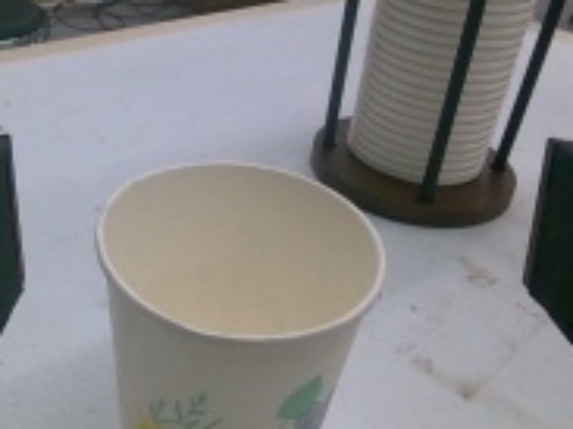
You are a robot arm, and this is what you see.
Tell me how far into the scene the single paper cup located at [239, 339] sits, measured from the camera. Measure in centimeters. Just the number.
13.9
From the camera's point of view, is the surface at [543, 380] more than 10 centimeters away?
yes
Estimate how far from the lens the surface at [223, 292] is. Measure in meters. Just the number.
0.204
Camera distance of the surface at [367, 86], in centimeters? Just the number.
34.7
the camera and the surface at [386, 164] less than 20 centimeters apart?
no
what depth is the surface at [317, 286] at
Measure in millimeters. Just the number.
193
